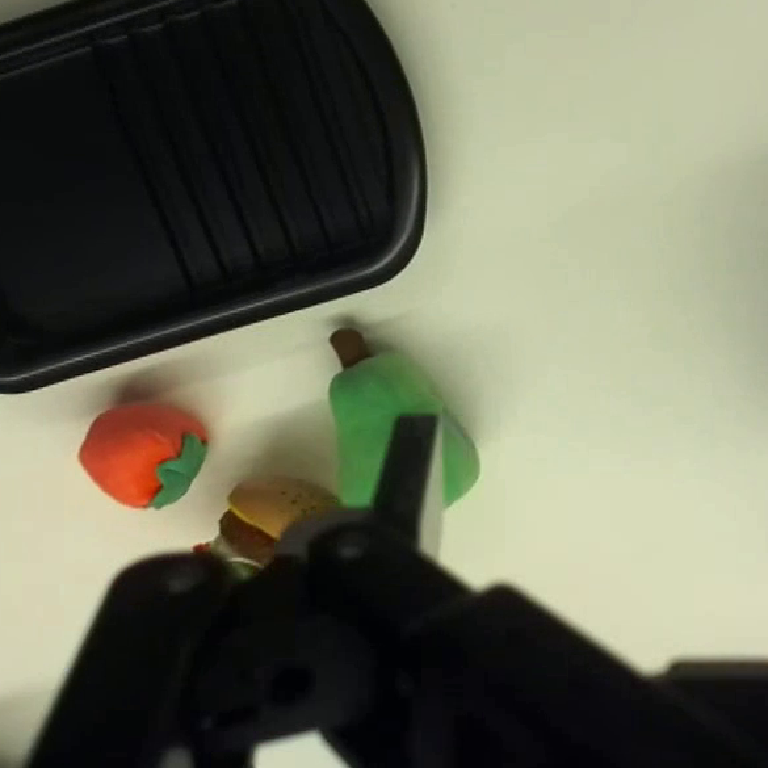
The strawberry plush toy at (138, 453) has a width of 5.3 centimeters.
